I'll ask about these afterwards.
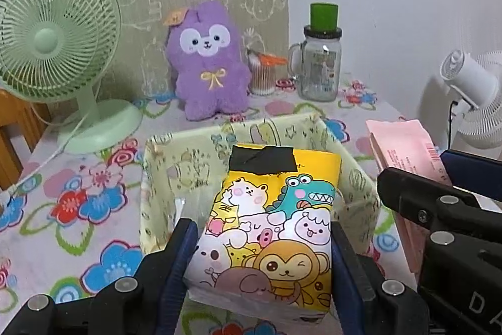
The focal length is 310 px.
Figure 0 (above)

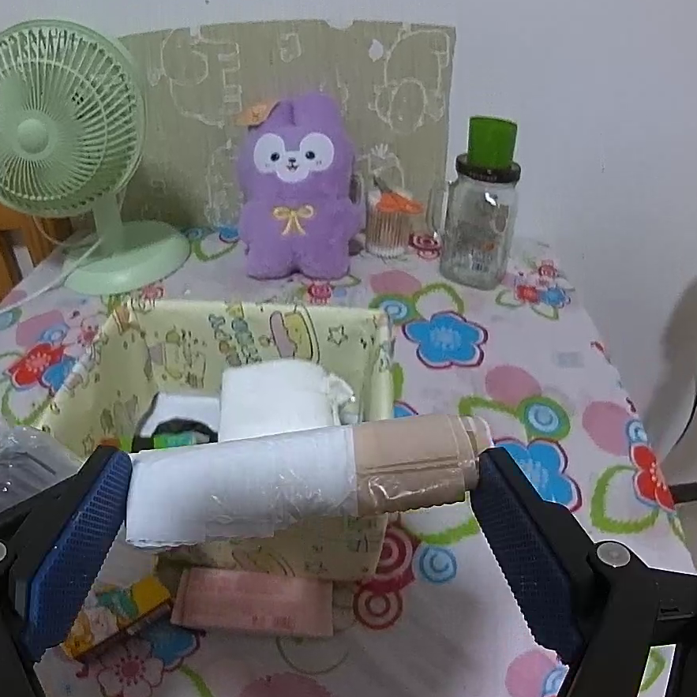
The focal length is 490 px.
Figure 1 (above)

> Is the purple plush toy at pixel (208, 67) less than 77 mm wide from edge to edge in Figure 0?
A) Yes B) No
B
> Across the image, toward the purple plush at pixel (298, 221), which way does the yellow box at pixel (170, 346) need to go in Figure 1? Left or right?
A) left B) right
B
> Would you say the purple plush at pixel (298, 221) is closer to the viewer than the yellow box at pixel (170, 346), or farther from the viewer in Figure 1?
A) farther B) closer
A
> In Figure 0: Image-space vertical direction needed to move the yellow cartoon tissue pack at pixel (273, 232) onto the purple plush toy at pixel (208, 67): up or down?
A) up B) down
A
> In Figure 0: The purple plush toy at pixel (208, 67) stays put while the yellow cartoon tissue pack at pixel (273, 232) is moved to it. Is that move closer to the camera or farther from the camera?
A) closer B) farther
B
